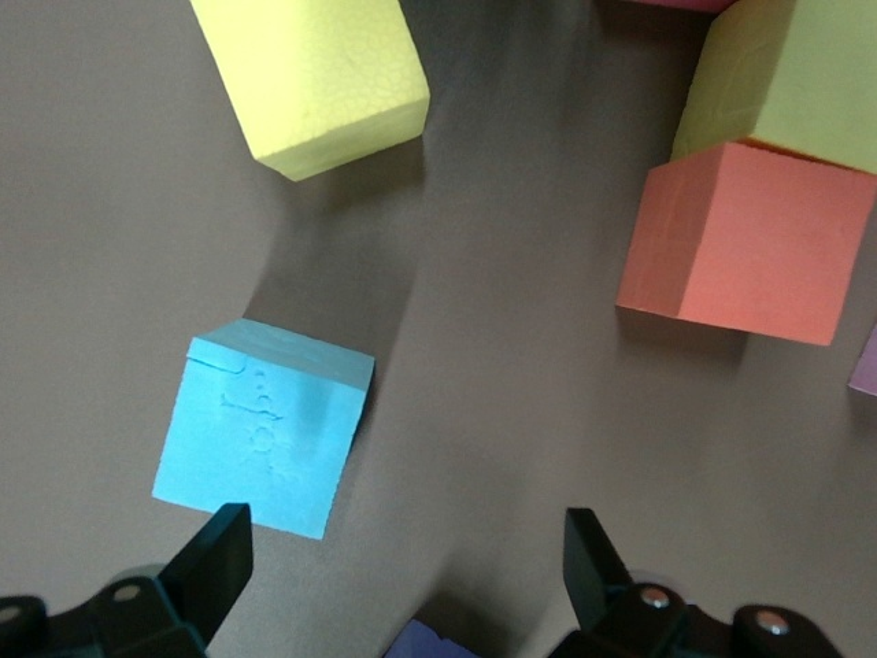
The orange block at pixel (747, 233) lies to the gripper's right.
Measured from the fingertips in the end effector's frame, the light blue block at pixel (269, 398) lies 1.9 inches to the left, 1.5 inches up and 0.8 inches forward.
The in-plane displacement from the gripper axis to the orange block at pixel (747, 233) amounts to 4.6 inches to the right and 3.8 inches up.
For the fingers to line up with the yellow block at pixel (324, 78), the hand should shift 1.0 inches to the left.
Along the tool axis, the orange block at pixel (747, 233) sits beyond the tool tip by 1.2 inches.
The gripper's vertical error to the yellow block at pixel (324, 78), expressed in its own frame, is 5.6 inches up.
